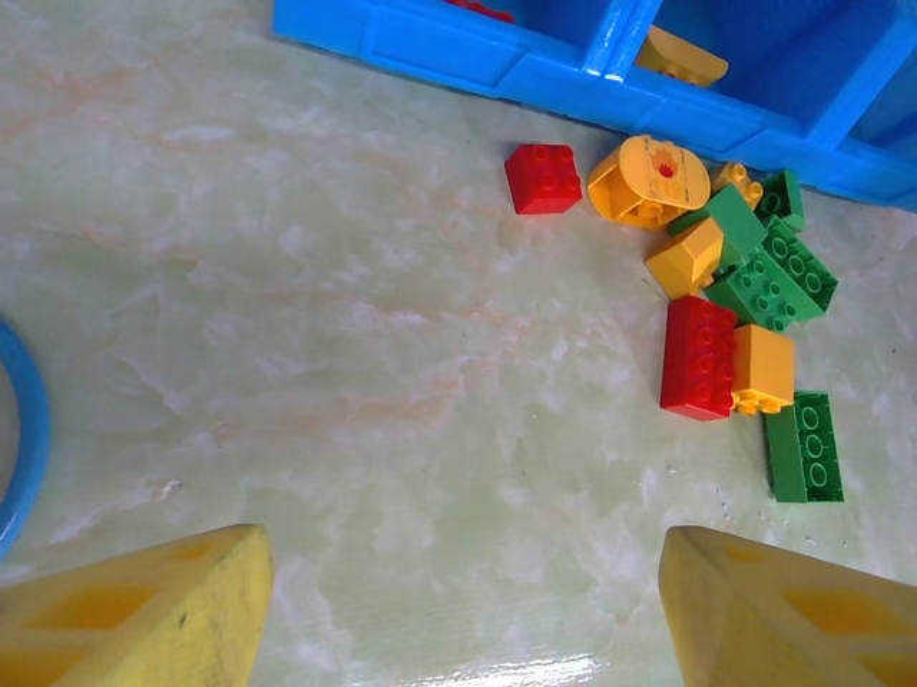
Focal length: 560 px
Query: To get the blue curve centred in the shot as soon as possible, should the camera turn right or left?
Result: left
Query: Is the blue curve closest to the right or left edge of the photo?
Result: left
